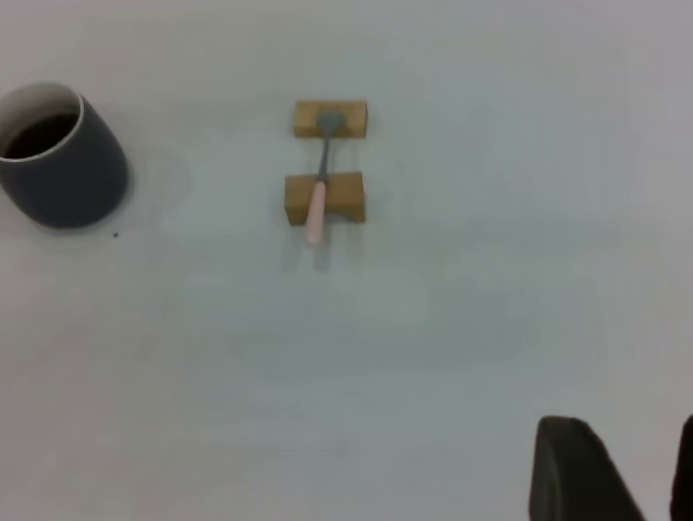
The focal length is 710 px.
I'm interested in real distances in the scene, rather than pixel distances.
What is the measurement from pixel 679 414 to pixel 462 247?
0.613ft

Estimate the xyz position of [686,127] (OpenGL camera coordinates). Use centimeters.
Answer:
(27.7, 10.8, -58.3)

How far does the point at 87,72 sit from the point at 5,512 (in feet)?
1.29

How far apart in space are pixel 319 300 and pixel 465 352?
4.48 inches

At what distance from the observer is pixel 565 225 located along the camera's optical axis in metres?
0.55

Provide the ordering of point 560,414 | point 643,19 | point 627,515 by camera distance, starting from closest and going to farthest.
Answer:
point 627,515, point 560,414, point 643,19

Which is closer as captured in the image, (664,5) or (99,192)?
(99,192)

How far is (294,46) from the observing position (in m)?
0.66

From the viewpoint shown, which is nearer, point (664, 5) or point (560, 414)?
point (560, 414)

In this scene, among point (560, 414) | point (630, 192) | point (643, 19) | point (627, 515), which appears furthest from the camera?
point (643, 19)

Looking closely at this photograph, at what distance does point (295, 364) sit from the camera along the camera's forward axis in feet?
1.66

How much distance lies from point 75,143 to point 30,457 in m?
0.22

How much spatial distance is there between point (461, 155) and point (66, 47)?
39.1 cm

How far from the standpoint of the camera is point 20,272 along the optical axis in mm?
561

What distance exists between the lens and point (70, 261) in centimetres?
56.3

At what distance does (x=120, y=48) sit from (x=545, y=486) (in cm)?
66.3

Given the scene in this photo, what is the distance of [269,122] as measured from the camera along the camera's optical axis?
0.62 m

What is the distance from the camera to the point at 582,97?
607 mm

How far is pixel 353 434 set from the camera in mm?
476

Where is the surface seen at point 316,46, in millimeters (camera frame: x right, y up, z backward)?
(-28, 199, -662)

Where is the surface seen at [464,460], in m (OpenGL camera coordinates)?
(0.077, -0.131, -0.461)

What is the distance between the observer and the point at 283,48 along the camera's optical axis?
664mm

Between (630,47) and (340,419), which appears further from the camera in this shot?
(630,47)
